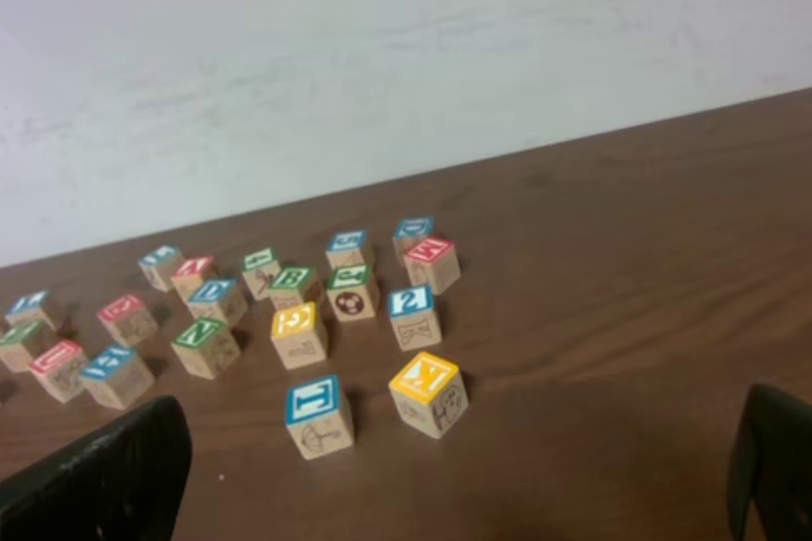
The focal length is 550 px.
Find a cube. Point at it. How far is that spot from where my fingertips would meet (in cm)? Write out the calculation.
Where the fingertips would meet: pixel (451, 444), depth ≈ 9.5 cm
Cube: pixel (430, 397), depth ≈ 28.8 cm
Ahead = object depth − fingertip depth = 28.8 − 9.5 = 19.3 cm
Right of the fingertips ≈ -1.2 cm
Down from the fingertips ≈ 4.6 cm
Straight-line distance = √(ahead² + right² + down²) = √(19.3² + (-1.2)² + 4.6²) = 19.9 cm
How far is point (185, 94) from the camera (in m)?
0.561
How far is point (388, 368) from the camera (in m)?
0.358
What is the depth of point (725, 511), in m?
0.235
